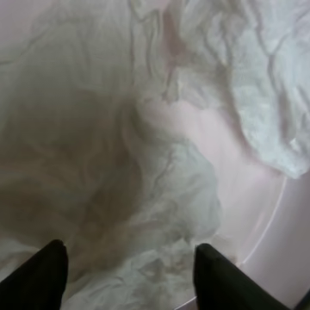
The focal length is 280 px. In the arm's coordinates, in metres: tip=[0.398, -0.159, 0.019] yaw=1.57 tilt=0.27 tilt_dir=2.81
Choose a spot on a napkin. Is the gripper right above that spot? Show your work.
Napkin: at (71, 155)
Spot straight below the gripper: (125, 232)
Offset right in the image ≈ -0.020 m
Offset up in the image ≈ 0.032 m
Image right, in the arm's axes = (cos(yaw), sin(yaw)) = (cos(1.57), sin(1.57)) = (0.001, 1.000)
Image up, in the arm's axes = (-sin(yaw), cos(yaw)) = (-1.000, 0.001)
Move = offset right × image right + offset up × image up = -0.020 × (0.001, 1.000) + 0.032 × (-1.000, 0.001) = (-0.032, -0.020) m
Goal = tip + move = (0.398, -0.159) + (-0.032, -0.020) = (0.366, -0.179) m
Length of the move = √((-0.032)² + (-0.020)²) = 0.038 m
Lined up (within 0.02 m)? 0.038 ≥ 0.02, so no
